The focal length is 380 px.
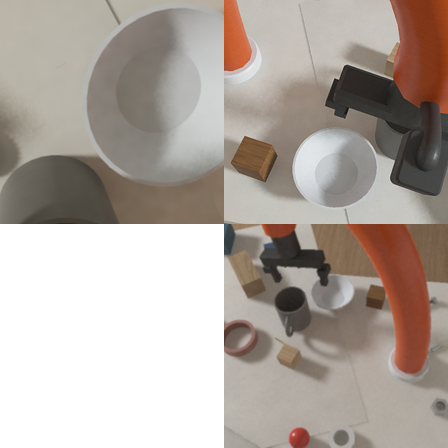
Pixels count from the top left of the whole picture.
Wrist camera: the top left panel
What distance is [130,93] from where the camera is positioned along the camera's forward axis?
0.254 m

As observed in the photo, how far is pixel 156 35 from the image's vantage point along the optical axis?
0.241 meters

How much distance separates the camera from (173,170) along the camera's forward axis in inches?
9.87

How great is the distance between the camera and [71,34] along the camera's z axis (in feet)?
0.788

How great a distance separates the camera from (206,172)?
246mm

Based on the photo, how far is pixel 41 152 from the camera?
0.256 meters

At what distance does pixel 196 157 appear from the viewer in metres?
0.255

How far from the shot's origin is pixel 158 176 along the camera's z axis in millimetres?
245
